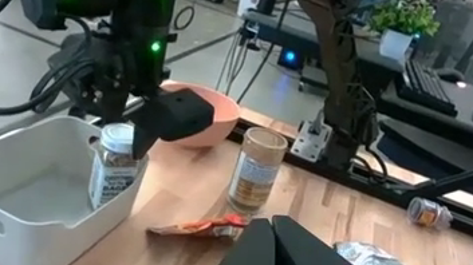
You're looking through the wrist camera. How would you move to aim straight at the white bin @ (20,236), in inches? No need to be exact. Left by 8 in, then down by 5 in
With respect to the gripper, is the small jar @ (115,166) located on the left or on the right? Left
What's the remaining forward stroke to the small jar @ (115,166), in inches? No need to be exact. 14 in
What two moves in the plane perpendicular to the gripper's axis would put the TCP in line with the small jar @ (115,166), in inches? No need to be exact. Left by 6 in, then down by 5 in
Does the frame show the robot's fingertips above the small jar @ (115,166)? No
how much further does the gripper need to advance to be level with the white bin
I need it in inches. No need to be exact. 9 in
